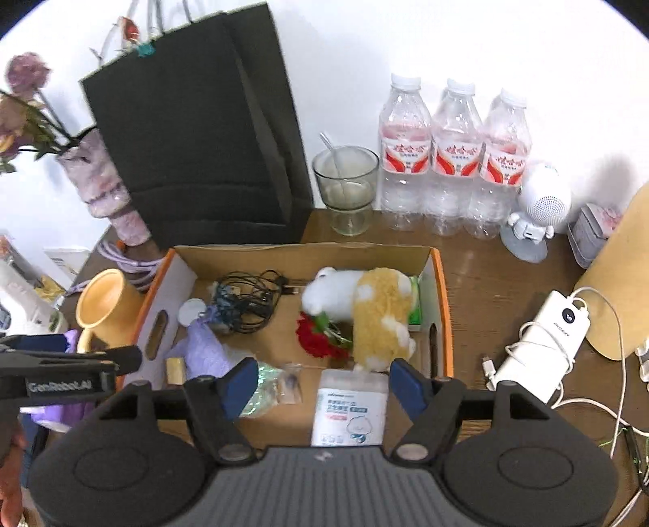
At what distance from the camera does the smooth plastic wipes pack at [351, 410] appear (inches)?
Approximately 9.8 in.
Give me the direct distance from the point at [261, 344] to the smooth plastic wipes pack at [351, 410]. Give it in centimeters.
Approximately 14.1 cm.
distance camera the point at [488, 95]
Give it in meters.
Approximately 0.261 m.
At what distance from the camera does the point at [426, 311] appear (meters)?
Approximately 0.312 m.
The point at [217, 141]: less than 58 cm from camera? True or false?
True.
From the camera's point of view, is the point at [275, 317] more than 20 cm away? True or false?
True.
